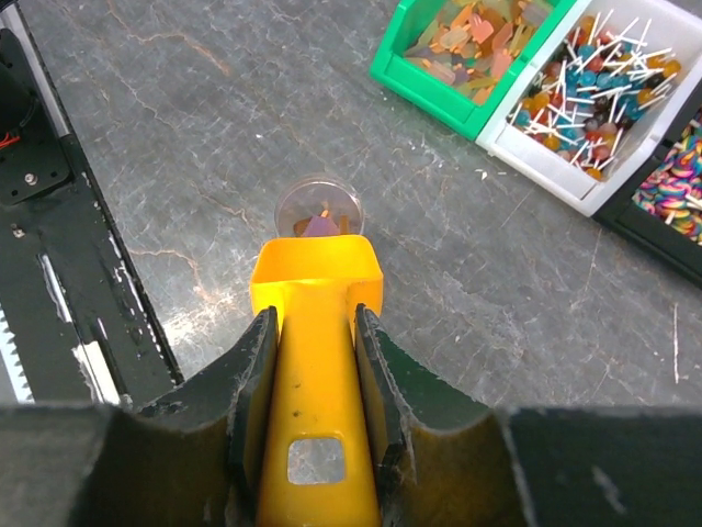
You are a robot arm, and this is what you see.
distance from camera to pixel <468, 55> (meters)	0.475
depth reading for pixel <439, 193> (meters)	0.453
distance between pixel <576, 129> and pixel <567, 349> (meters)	0.209
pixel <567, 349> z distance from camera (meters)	0.418
